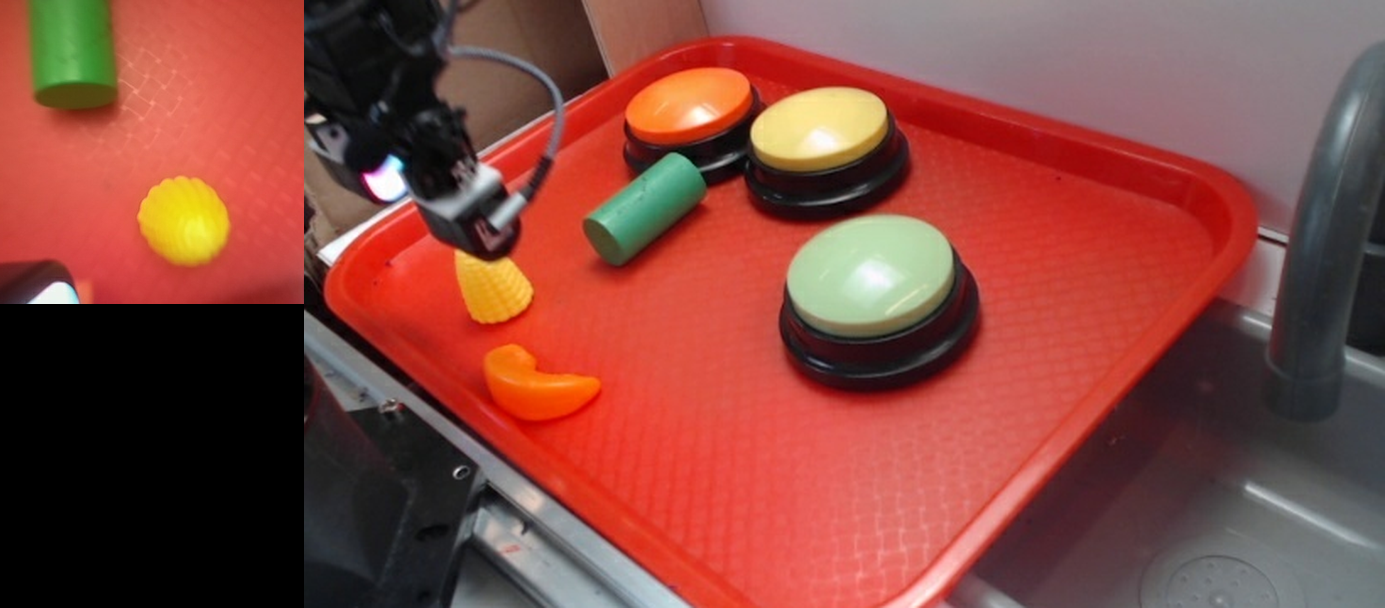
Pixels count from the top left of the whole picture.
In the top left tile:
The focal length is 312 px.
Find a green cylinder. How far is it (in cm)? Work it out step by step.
Position in the image: (70, 22)
Edge pixels: (29, 25), (112, 20)
Apparent size = √((112 - 29)² + (25 - 20)²) = 83 px
Physical size ≈ 2.8 cm
Depth = focal length × physical size / apparent size = 312 × 2.8 / 83 = 10.5 cm
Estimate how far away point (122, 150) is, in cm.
12.4
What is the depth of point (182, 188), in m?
0.108
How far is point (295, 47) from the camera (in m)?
0.144
